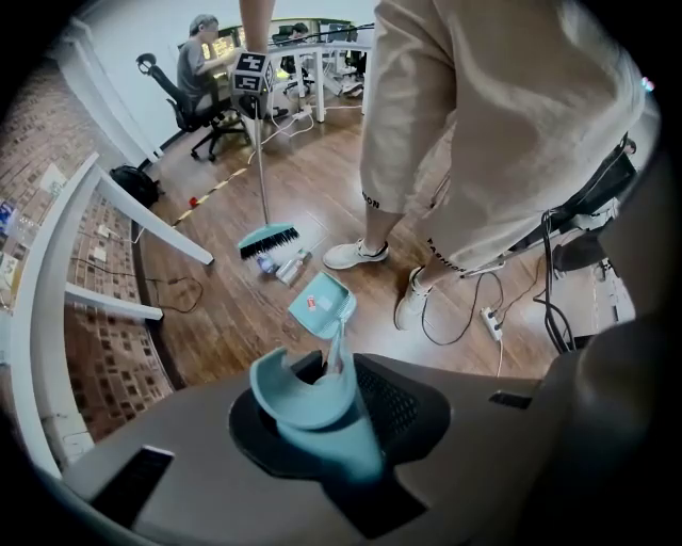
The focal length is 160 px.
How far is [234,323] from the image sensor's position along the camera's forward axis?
0.66 meters

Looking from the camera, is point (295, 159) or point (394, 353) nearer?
point (394, 353)

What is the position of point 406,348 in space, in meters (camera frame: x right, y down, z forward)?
(0.301, 0.348, 0.642)

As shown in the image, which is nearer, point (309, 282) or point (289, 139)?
point (309, 282)

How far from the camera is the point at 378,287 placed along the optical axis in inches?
28.69

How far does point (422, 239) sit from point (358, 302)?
499 millimetres

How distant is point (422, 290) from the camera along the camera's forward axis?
0.61 metres

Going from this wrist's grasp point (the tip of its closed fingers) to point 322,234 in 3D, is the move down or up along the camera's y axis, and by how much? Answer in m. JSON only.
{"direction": "up", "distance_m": 0.239}

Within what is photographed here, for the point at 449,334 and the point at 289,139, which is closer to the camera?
the point at 449,334

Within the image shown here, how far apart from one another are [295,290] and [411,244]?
635 millimetres

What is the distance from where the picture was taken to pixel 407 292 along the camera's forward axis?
0.67 meters

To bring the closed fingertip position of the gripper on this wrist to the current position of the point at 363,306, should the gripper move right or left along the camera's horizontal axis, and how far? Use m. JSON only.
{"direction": "right", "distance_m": 0.104}

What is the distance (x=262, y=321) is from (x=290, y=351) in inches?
7.22

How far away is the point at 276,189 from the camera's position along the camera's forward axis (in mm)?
914

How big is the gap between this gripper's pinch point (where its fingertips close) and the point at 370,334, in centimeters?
61.0

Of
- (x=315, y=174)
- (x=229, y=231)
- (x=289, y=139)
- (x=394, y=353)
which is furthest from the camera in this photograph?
(x=289, y=139)

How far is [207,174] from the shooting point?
1.00 m

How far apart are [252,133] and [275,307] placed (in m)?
1.29

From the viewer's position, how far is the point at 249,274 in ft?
2.42

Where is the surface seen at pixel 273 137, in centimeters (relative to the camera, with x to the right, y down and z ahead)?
(-58.1, -118.4, 112.9)

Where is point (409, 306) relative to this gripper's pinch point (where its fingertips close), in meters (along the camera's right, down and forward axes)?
(0.300, 0.106, 0.544)

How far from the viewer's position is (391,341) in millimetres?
652

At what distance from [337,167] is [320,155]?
20.2cm

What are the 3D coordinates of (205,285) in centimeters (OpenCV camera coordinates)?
(-71.5, 8.2, 71.4)

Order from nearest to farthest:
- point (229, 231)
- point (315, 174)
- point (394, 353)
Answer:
point (394, 353), point (229, 231), point (315, 174)

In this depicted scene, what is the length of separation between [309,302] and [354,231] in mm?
420

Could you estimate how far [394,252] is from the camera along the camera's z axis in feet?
2.58
